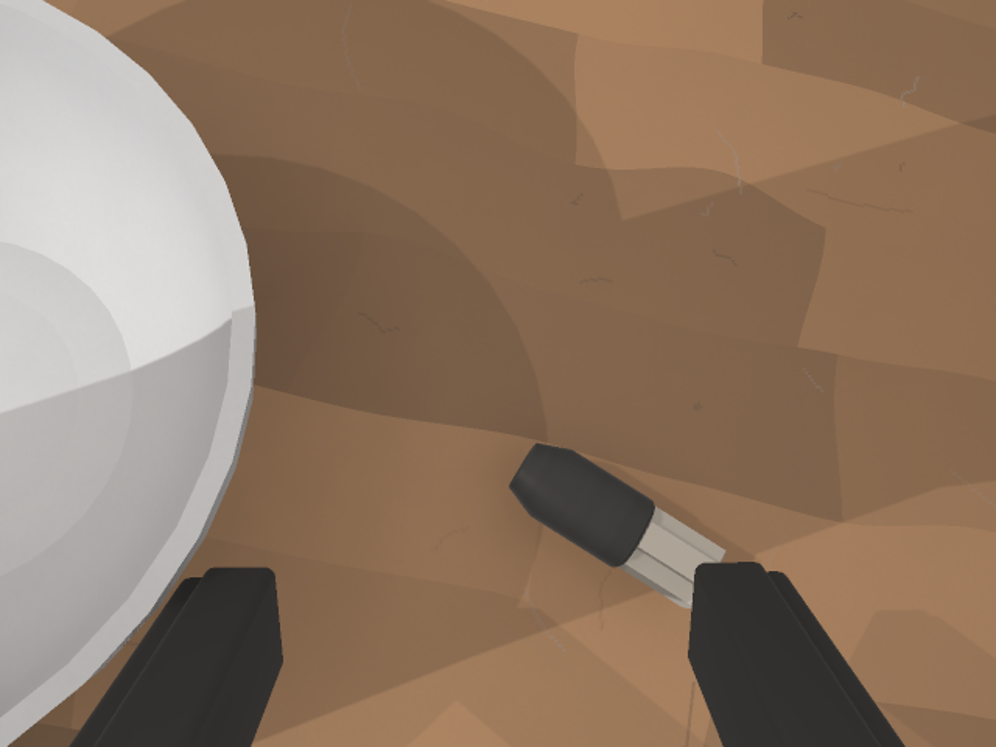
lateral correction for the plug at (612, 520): Right.
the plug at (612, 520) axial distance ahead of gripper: 3.0 centimeters.
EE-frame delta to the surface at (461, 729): 0.4 centimeters to the left, then 3.6 centimeters down, then 2.0 centimeters forward.
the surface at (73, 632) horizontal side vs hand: Left.
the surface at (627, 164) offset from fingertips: 3.1 centimeters to the right, then 5.5 centimeters up, then 8.2 centimeters forward.
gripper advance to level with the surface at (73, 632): 0.5 centimeters.
